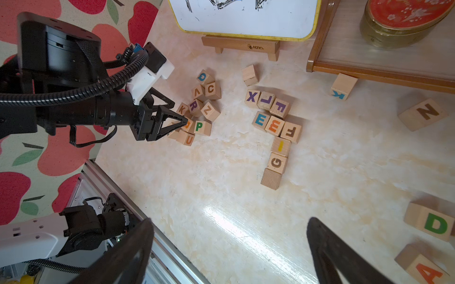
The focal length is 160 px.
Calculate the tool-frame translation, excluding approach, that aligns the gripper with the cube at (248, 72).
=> right 1.8 in; up 2.0 in
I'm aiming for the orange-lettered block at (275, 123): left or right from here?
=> right
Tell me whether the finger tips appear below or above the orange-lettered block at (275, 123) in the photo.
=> below
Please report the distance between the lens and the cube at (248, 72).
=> 14.1 in
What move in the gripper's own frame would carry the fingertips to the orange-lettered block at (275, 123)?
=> right 3.6 in; down 1.0 in; forward 8.9 in
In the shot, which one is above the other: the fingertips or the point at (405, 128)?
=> the point at (405, 128)
